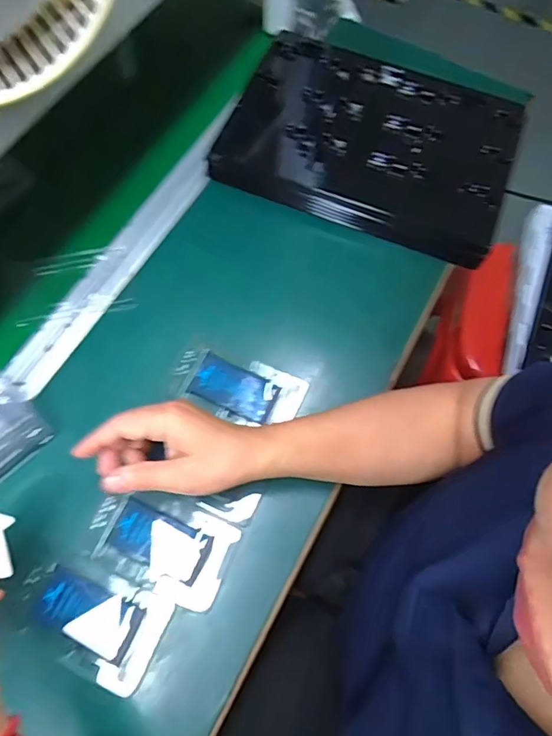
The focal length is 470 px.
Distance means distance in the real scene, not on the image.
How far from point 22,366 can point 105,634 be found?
26.4 centimetres

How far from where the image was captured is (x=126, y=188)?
3.466ft

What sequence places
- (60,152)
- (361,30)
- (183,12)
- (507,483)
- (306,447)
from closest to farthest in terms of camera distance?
(507,483) < (306,447) < (361,30) < (183,12) < (60,152)

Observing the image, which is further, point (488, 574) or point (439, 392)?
point (439, 392)

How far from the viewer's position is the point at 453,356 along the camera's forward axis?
0.789m

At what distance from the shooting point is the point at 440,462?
40.2 centimetres

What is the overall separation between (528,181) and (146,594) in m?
1.691

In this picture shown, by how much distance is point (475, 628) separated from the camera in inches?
9.64

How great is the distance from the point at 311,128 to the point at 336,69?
103 mm

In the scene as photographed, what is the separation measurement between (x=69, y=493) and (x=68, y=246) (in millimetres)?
824

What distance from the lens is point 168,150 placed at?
998 millimetres

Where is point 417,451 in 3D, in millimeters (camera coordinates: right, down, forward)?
(120, 71, 398)

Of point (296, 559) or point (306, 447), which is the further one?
point (296, 559)

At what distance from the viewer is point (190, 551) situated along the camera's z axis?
1.341 ft

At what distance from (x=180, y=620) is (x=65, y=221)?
0.939m

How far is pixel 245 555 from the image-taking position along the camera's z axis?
41.3 cm

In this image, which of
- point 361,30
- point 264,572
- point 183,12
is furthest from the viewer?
point 183,12

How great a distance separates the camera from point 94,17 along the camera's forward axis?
0.282 metres

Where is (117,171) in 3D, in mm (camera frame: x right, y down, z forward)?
(-346, -427, 1023)

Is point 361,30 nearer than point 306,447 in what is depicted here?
No

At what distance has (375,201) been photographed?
51.1cm

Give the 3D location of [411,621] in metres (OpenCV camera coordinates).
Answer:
(0.083, 0.155, 0.287)

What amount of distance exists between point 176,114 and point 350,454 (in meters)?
0.828
